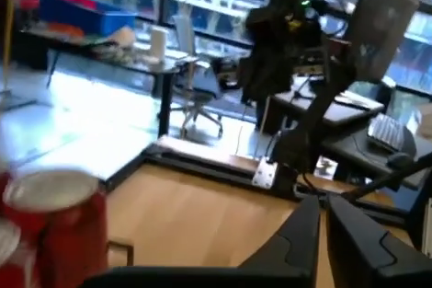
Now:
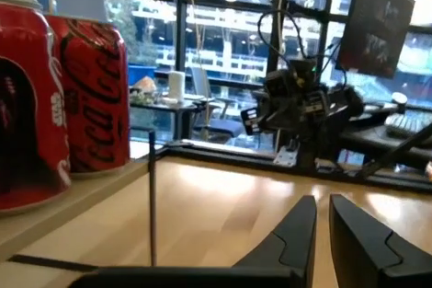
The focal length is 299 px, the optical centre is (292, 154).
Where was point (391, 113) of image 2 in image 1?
[375, 114]
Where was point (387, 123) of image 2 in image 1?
[369, 133]
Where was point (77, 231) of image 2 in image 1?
hidden
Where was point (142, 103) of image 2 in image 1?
[120, 62]
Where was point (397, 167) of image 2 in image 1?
hidden
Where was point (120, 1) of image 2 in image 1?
out of view
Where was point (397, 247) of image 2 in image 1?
on the gripper
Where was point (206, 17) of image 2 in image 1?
out of view
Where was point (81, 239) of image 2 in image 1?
out of view
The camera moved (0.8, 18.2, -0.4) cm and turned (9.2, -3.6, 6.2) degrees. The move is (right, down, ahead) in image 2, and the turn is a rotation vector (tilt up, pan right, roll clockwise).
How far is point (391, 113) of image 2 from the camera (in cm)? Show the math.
Same point in image 1: (375, 114)
Lens distortion: small
Corrected for the turn = (375, 114) rotated by (-9.2, 3.6, -6.2) degrees = (392, 152)
Parallax in y = 152 − 113 = 39 px
Pixels from centre = 152 − 154 = -2 px
Depth = (focal length × move down − pixels from centre × move ahead) ÷ parallax = (299 × 18.2 − (-2) × (-0.4)) ÷ 39 = (5441.8 − 0.8) ÷ 39 = 5441 ÷ 39 = 139.5 cm
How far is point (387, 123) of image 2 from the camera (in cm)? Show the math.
Same point in image 1: (369, 133)
Lens distortion: small
Corrected for the turn = (369, 133) rotated by (-9.2, 3.6, -6.2) degrees = (389, 172)
Parallax in y = 172 − 123 = 49 px
Pixels from centre = 172 − 154 = 18 px
Depth = (focal length × move down − pixels from centre × move ahead) ÷ parallax = (299 × 18.2 − 18 × (-0.4)) ÷ 49 = (5441.8 − (-7.2)) ÷ 49 = 5449 ÷ 49 = 111.2 cm
